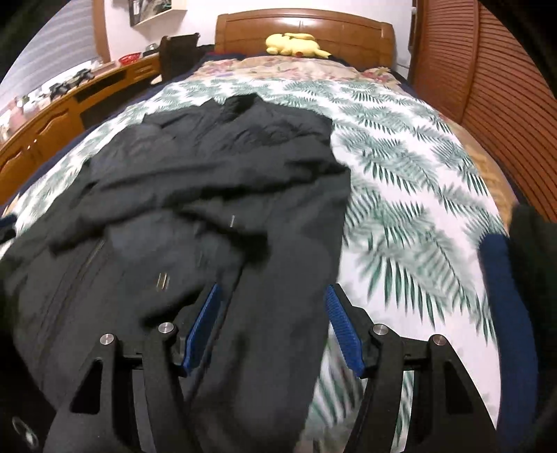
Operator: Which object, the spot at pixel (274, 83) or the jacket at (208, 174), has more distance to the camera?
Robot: the spot at pixel (274, 83)
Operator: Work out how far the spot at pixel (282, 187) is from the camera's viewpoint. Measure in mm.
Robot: 255 millimeters
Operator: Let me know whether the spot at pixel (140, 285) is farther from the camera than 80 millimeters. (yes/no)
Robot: yes
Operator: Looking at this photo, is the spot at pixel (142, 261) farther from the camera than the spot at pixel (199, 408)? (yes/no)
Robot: yes
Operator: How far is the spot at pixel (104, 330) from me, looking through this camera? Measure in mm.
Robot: 131 millimeters
